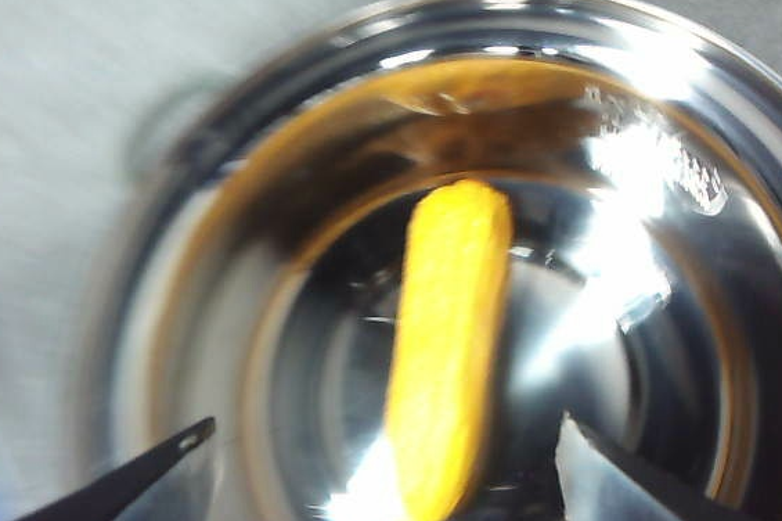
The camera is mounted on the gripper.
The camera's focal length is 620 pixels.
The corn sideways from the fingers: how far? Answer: Right 2.3 centimeters
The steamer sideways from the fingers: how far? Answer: Right 10.8 centimeters
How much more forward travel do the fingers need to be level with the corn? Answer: Around 9.0 centimeters
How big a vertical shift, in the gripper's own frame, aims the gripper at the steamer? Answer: Up 4.6 centimeters
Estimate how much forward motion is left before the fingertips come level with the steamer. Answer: Around 7.4 centimeters
